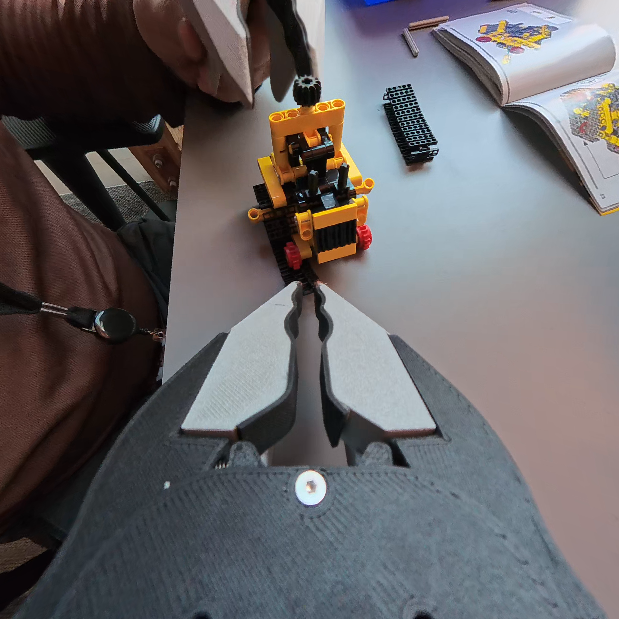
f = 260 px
What's the camera depth reading for the spot at column 338, row 142?
Answer:
145 mm
From where the camera stands, is the spot at column 411, row 407 or the spot at column 393, row 186 closer?
Answer:
the spot at column 411, row 407
For the spot at column 28, row 395 and the spot at column 595, row 270, which is farther from the camera?
Answer:
the spot at column 28, row 395
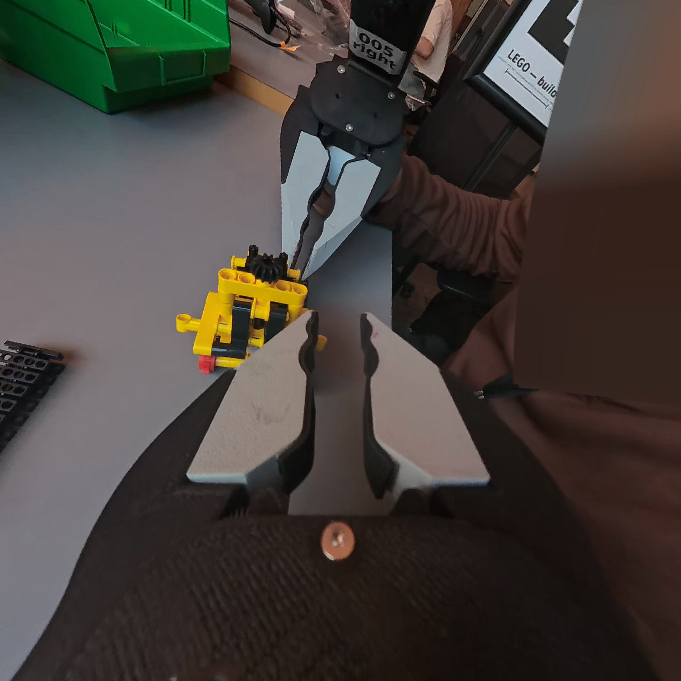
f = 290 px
What's the camera depth reading for the spot at column 274, row 438?
Answer:
72 mm
From where the camera stands, is the spot at column 401, row 43 or the spot at column 47, row 131 closer?
Answer:
the spot at column 401, row 43
For the spot at column 189, row 325 and the spot at column 475, row 445, which is farther from the camera?
Answer:
the spot at column 189, row 325
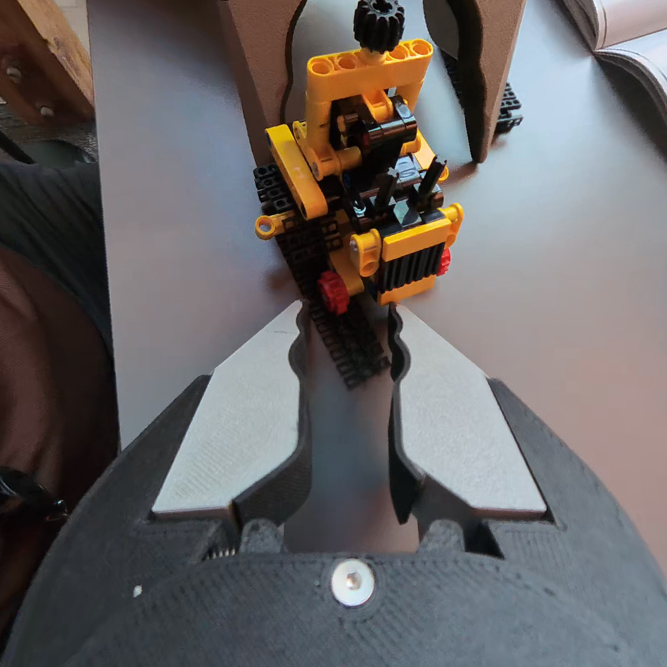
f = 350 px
What's the camera depth reading for the spot at column 235, row 609?
Answer:
47 mm
From where the camera stands, is the spot at column 391, row 457 or the spot at column 612, row 80 closer?
Answer:
the spot at column 391, row 457
For the spot at column 361, row 141 and the spot at column 157, row 100, which is farther from the camera?
Answer:
the spot at column 157, row 100
